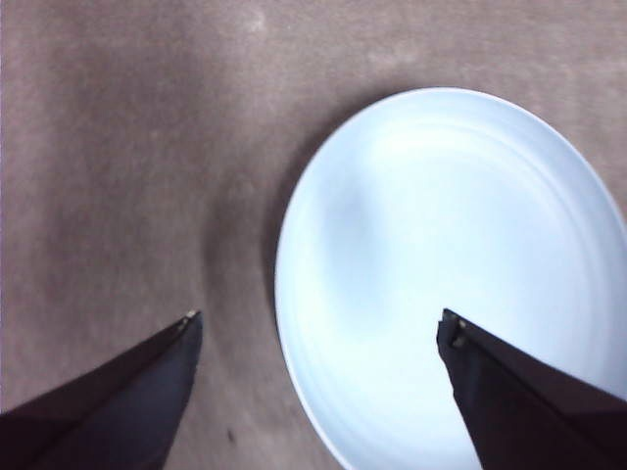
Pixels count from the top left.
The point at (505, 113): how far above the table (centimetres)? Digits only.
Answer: 2.2
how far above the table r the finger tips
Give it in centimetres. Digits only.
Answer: 8.3
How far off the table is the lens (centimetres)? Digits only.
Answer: 21.4
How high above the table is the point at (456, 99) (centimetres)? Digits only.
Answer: 2.0
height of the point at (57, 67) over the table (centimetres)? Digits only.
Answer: 0.0
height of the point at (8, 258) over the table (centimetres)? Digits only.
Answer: 0.0
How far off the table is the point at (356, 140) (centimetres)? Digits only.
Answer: 1.7
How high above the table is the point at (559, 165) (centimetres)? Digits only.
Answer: 1.8
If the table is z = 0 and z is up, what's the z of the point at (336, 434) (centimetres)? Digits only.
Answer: 1.8
